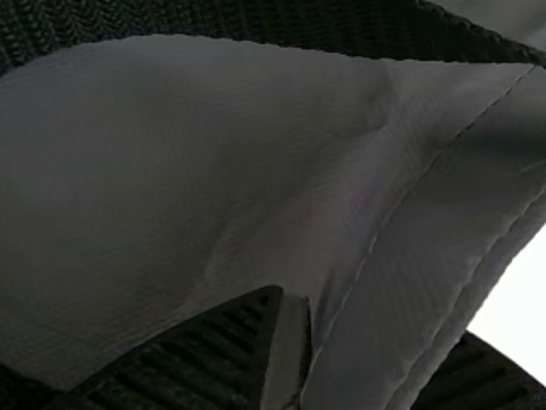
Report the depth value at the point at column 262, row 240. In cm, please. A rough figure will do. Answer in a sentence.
It's 24 cm away.
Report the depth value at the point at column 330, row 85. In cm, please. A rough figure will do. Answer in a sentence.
It's 26 cm away.
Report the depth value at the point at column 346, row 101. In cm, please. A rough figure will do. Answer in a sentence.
It's 26 cm away.
